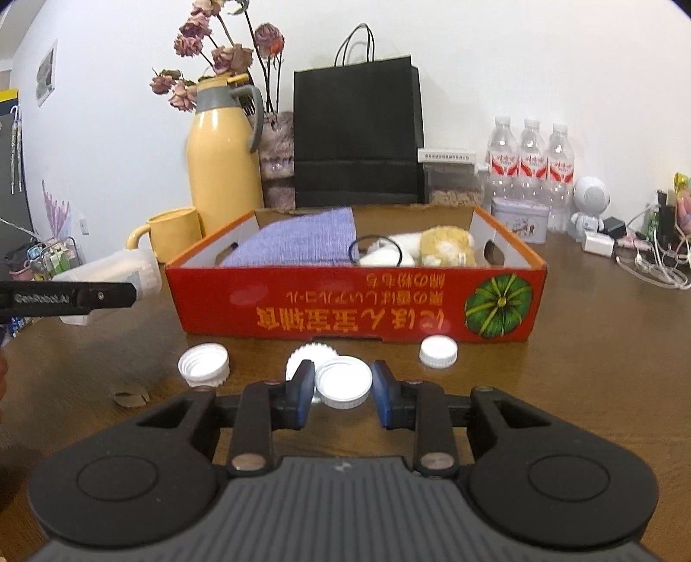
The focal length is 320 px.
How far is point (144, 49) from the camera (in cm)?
71.8
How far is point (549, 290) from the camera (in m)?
0.333
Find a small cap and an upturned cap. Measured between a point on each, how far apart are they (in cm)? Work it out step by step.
Small cap: at (439, 351), depth ~ 23.4 cm
Upturned cap: at (204, 364), depth ~ 22.3 cm
Gap in the image plane ~ 17.7 cm
Depth gap = 23.4 - 22.3 = 1.1 cm
Distance = sqrt(gap in the image plane**2 + depth gap**2) = sqrt(17.7**2 + 1.1**2) = 17.7 cm
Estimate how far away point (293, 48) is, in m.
0.602
